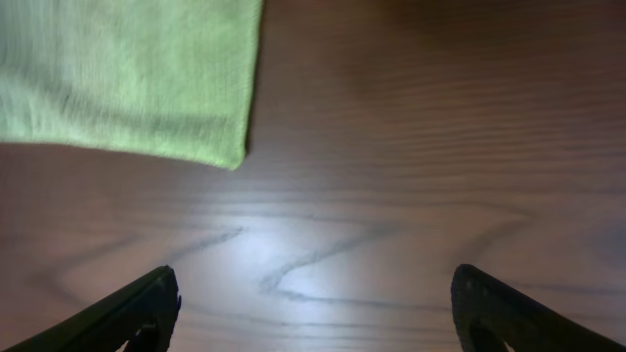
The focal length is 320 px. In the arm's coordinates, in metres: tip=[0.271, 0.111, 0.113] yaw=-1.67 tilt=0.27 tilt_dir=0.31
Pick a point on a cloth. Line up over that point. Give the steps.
Cloth: at (127, 71)
Spot straight below the gripper: (331, 192)
Error right in the image ≈ -0.141 m
Error up in the image ≈ 0.081 m
Image right, in the arm's axes = (cos(yaw), sin(yaw)) = (cos(-1.67), sin(-1.67)) = (-0.099, -0.995)
Image up, in the arm's axes = (-sin(yaw), cos(yaw)) = (0.995, -0.099)
Move = error right × image right + error up × image up = -0.141 × (-0.099, -0.995) + 0.081 × (0.995, -0.099) = (0.095, 0.132) m
Target = tip + move = (0.271, 0.111) + (0.095, 0.132) = (0.366, 0.243) m
Length of the move = √(0.095² + 0.132²) = 0.163 m
Lined up before moving (within 0.02 m)? 0.163 ≥ 0.02, so no
